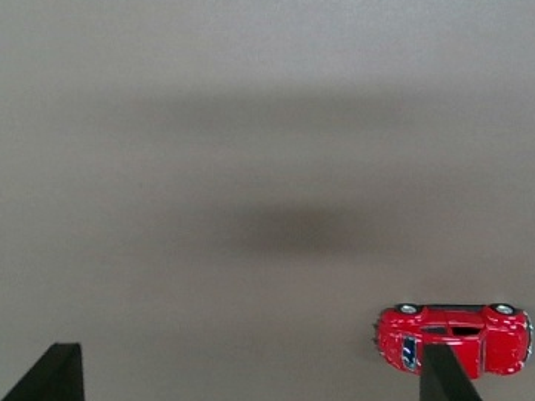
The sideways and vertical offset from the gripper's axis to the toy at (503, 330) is 147 millimeters to the right and 79 millimeters down.
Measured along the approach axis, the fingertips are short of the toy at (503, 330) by 197 millimeters.
